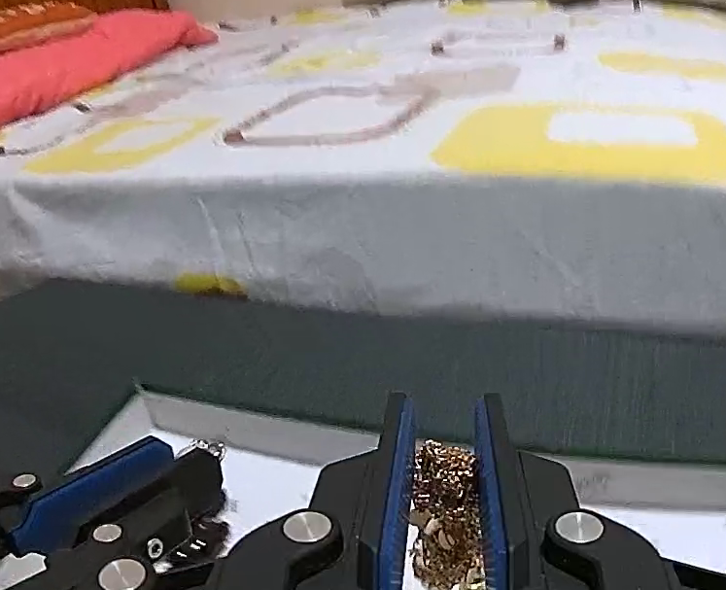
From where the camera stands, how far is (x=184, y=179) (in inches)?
21.43

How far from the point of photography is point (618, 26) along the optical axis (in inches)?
42.77

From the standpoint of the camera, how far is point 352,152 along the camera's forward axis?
20.51 inches

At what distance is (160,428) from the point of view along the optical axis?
1.124 feet

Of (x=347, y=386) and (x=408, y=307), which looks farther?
(x=408, y=307)

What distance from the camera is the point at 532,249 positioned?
41.6cm

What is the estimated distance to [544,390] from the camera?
0.35 meters

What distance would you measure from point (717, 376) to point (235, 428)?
0.29 meters

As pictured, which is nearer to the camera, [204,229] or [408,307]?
[408,307]

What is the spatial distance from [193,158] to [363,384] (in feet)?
1.10

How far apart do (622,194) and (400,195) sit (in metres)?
0.17

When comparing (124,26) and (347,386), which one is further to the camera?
(124,26)

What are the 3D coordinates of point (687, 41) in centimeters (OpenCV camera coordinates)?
(58.8, -46.9, 91.6)

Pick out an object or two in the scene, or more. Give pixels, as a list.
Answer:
- bunched gold chain necklace (445, 511)

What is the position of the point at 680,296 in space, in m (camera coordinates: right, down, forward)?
(0.222, 0.003, 0.379)

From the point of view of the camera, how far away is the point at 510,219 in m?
0.42

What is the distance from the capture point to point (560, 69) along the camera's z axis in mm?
731

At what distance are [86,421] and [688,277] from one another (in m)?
0.43
